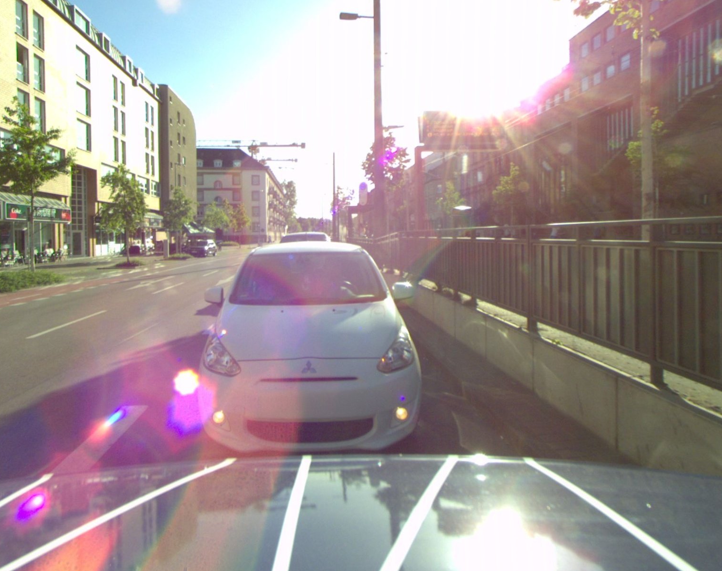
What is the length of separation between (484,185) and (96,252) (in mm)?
55369

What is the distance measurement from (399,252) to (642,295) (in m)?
6.97

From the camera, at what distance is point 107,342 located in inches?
273

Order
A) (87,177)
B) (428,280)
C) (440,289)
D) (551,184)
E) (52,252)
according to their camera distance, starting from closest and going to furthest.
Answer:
1. (440,289)
2. (428,280)
3. (52,252)
4. (87,177)
5. (551,184)

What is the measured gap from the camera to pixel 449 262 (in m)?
6.38

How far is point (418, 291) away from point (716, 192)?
108 ft

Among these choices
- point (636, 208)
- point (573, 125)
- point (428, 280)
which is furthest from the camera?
point (573, 125)

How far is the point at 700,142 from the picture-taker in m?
32.2

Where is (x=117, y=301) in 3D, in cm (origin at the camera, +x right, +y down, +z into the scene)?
(-705, 46, 1170)

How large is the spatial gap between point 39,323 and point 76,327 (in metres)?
1.24

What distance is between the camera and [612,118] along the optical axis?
138 ft

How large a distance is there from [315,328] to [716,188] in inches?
1466

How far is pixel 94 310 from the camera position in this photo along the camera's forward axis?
33.4ft

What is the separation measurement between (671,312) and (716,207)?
3645cm

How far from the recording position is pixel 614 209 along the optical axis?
134ft

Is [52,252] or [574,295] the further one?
[52,252]

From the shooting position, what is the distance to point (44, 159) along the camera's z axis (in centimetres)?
1613

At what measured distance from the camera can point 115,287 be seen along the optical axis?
51.1 ft

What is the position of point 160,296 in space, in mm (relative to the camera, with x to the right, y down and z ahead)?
(-6078, 320, 12358)

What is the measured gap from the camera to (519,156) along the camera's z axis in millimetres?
56814

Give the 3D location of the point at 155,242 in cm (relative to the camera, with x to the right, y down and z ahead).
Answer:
(-2440, -506, 4786)

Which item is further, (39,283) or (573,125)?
(573,125)
